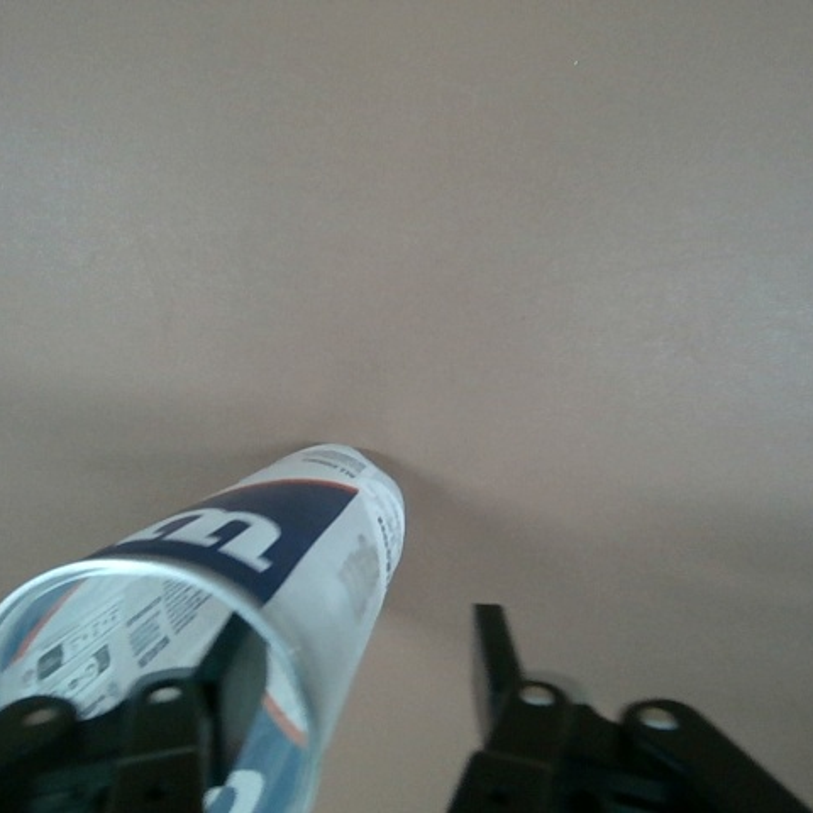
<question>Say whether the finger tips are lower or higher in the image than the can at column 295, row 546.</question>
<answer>lower</answer>
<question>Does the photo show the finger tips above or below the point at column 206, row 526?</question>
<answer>below</answer>
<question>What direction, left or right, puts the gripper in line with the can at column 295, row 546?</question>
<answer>left</answer>
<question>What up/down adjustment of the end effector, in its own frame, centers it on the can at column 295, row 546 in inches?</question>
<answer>up by 1</answer>
